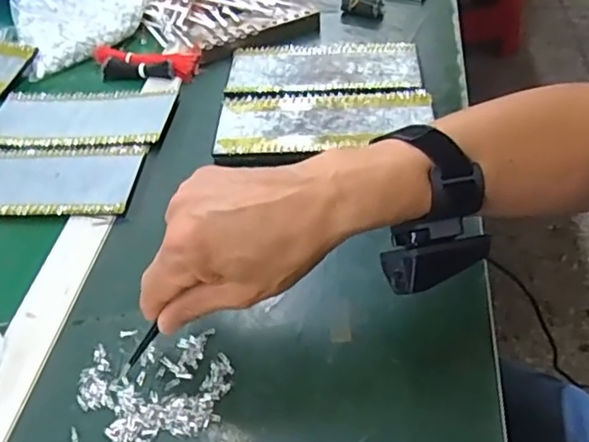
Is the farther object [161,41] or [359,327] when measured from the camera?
[161,41]

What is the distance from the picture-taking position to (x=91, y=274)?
0.457 m

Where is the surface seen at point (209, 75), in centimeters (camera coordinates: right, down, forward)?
(-9.3, -15.9, 63.0)

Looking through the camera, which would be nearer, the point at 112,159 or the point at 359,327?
the point at 359,327

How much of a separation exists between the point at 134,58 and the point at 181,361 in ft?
1.266

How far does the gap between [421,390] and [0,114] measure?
49.6 centimetres

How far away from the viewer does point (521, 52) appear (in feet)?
6.347

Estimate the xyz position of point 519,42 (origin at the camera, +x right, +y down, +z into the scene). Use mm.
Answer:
(738, -591, 1947)

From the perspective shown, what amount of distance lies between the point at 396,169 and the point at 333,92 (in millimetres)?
254

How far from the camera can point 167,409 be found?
378mm

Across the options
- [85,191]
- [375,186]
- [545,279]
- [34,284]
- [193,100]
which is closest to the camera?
[375,186]

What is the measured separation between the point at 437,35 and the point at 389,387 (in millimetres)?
424

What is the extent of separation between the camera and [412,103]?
556 mm

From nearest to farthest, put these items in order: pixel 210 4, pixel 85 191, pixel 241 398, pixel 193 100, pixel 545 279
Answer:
1. pixel 241 398
2. pixel 85 191
3. pixel 193 100
4. pixel 210 4
5. pixel 545 279

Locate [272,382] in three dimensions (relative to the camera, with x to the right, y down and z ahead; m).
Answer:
(-0.015, 0.104, 0.391)

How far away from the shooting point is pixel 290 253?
33.0 centimetres

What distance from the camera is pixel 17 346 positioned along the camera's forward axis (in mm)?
413

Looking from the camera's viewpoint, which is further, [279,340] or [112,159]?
[112,159]

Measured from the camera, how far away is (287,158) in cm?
51.9

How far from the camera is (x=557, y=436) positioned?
1.764ft

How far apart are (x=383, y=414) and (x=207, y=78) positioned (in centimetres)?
40.2

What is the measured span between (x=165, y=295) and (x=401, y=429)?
16.1 cm

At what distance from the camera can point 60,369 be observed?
0.401 m
